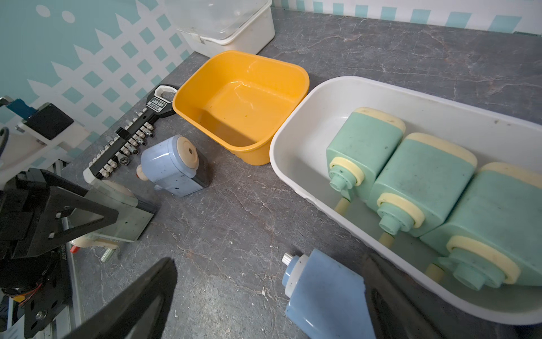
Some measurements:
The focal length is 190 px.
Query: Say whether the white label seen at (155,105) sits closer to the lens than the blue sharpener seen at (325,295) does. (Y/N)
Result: N
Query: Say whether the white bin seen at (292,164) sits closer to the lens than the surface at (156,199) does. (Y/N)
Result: Y
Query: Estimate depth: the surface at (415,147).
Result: 17.0 centimeters
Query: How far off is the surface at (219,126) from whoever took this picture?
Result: 38.3 centimeters
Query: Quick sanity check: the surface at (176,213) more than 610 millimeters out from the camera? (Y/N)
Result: N
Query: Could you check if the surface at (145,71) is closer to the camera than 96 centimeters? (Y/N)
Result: Y
